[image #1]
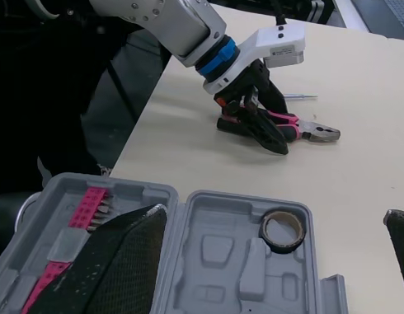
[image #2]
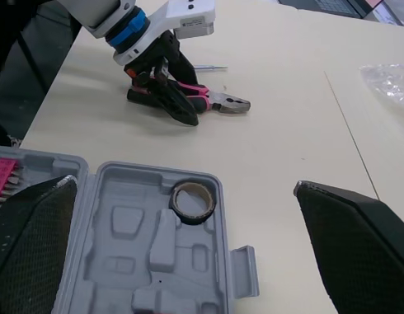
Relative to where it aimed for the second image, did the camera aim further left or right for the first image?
left
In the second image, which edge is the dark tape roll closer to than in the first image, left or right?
left
